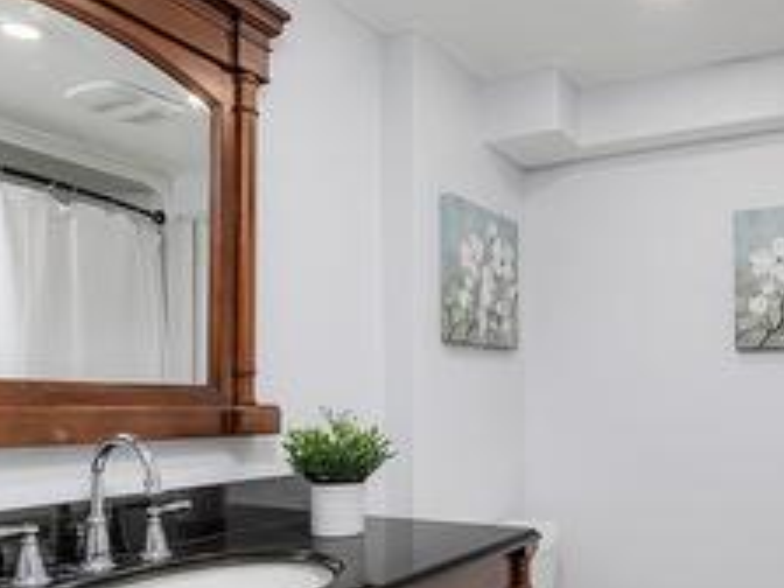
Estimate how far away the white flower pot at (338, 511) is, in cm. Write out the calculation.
Edges: (309, 511), (366, 511)
Real span ≈ 11.6 cm
Span in the image = 366 − 309 = 57 px
Focal length ≈ 800 px
Distance from the camera = focal length × real span / span in the image = 800 × 11.6 / 57 = 162.8 cm
